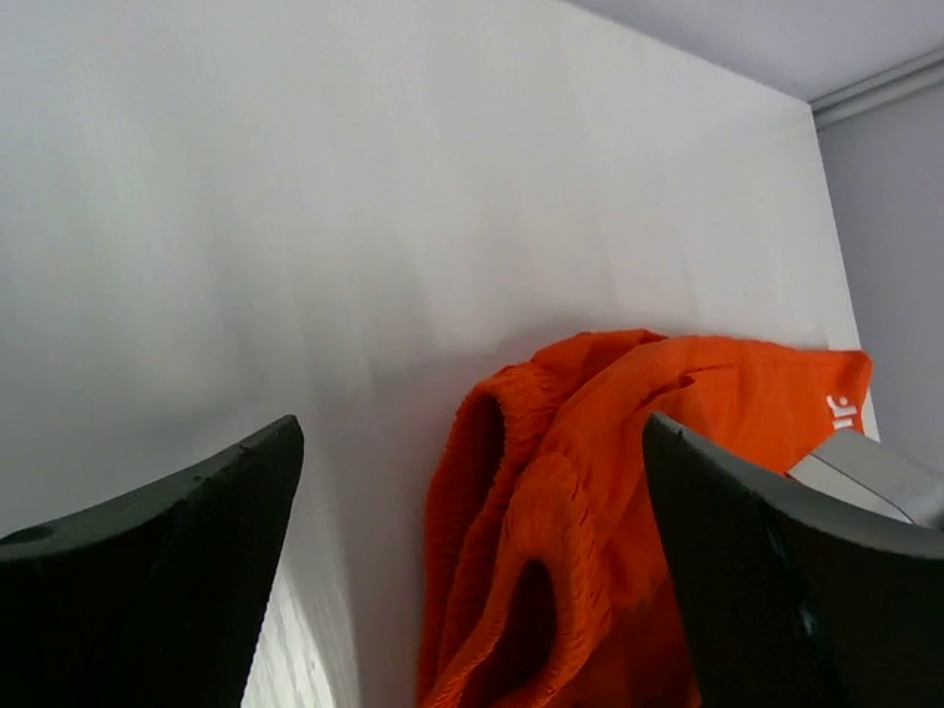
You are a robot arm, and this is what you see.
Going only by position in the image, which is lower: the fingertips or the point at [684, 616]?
the point at [684, 616]

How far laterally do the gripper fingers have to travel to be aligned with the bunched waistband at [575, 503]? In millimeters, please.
right 32 millimeters

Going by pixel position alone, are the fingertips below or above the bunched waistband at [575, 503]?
above

